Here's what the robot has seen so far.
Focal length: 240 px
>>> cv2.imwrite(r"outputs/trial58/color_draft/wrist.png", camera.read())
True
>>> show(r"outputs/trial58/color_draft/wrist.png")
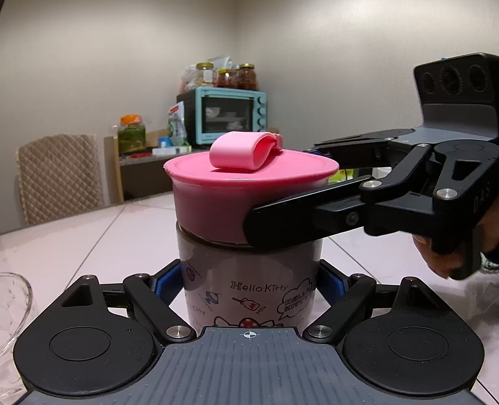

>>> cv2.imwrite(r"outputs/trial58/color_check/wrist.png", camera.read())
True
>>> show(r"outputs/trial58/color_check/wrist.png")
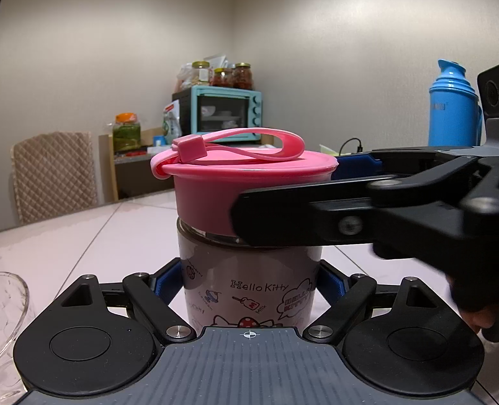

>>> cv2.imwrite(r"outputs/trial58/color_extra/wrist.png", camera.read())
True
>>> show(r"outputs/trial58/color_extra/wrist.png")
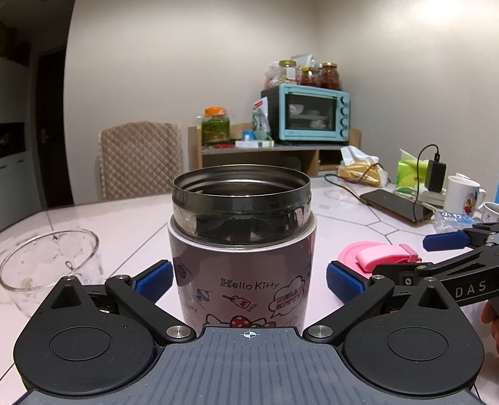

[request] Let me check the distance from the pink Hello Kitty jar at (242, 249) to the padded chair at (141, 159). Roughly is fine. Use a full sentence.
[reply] In the real scene, the pink Hello Kitty jar at (242, 249) and the padded chair at (141, 159) are separated by 113 cm, point to point.
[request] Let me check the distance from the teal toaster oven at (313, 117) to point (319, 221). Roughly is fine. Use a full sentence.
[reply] Point (319, 221) lies at a distance from the teal toaster oven at (313, 117) of about 98 cm.
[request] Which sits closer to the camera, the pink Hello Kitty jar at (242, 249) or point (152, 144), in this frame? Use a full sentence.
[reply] Comparing the pink Hello Kitty jar at (242, 249) with point (152, 144), the nearer to the camera is the pink Hello Kitty jar at (242, 249).
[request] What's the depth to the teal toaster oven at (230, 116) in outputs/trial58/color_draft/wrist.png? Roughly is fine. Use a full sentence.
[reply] By my estimate, the teal toaster oven at (230, 116) in outputs/trial58/color_draft/wrist.png is 123 cm from the camera.
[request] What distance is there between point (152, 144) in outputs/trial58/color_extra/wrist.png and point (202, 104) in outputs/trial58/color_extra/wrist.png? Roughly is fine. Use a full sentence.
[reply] The real-world distance between point (152, 144) in outputs/trial58/color_extra/wrist.png and point (202, 104) in outputs/trial58/color_extra/wrist.png is approximately 37 cm.
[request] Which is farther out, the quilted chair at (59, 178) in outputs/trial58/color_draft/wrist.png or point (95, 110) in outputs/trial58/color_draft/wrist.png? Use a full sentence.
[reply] In terms of distance to the camera, between the quilted chair at (59, 178) in outputs/trial58/color_draft/wrist.png and point (95, 110) in outputs/trial58/color_draft/wrist.png the larger belongs to point (95, 110) in outputs/trial58/color_draft/wrist.png.
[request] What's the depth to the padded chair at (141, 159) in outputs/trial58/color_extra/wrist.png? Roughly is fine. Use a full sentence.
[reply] In camera coordinates, the padded chair at (141, 159) in outputs/trial58/color_extra/wrist.png has a depth of 108 cm.
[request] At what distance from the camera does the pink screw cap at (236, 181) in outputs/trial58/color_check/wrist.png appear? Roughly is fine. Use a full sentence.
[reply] Along the camera's viewing axis, the pink screw cap at (236, 181) in outputs/trial58/color_check/wrist.png is 9 cm out.
